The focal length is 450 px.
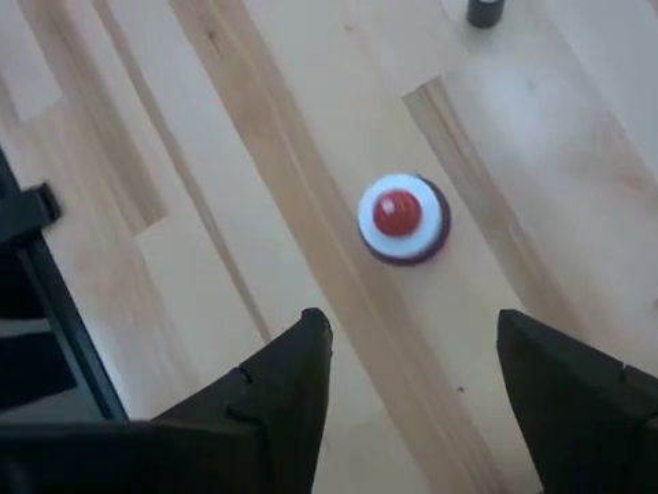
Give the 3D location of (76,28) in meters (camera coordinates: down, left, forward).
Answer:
(-0.136, 0.156, 0.293)

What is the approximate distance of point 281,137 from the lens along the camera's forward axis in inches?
10.18

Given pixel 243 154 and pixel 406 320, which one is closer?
pixel 406 320

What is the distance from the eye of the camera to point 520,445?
0.727 ft

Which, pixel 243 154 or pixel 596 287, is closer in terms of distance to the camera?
pixel 596 287

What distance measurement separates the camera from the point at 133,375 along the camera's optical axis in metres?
0.28

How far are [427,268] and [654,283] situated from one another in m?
0.11

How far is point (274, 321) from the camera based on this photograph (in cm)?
25.6

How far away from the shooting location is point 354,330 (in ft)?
0.80

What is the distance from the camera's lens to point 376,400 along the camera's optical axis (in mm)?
241

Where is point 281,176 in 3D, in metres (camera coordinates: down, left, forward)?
(-0.040, 0.026, 0.258)

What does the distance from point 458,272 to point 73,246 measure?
0.762 feet

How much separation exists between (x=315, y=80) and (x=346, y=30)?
0.03 metres

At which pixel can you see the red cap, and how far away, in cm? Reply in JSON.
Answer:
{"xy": [400, 217], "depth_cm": 14.1}

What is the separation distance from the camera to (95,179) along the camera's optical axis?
11.29 inches

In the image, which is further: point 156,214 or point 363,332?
point 156,214

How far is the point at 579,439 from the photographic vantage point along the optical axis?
0.07m

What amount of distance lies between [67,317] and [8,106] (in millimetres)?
140
